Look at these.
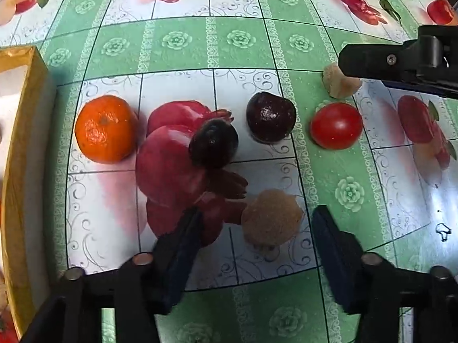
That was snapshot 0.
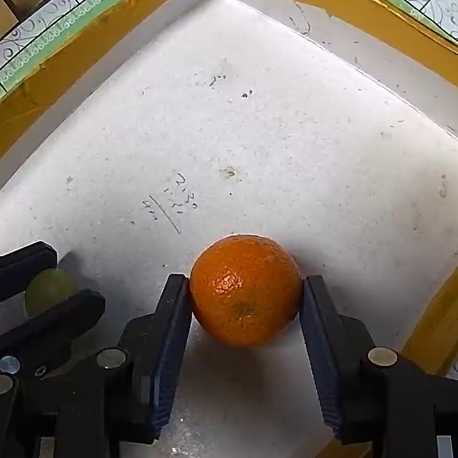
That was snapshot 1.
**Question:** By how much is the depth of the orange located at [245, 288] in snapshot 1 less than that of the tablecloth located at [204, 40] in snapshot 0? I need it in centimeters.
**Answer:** 6.4 cm

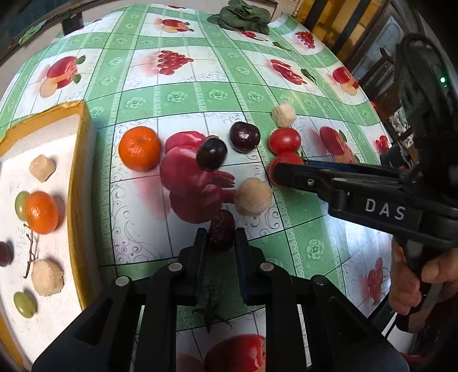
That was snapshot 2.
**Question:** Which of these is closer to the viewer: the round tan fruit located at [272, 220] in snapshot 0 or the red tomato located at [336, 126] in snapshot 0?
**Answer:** the round tan fruit

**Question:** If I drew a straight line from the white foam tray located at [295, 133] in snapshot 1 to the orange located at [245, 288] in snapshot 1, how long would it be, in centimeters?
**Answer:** 7.8 cm

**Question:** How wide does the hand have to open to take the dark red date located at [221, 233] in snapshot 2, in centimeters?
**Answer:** 1.8 cm

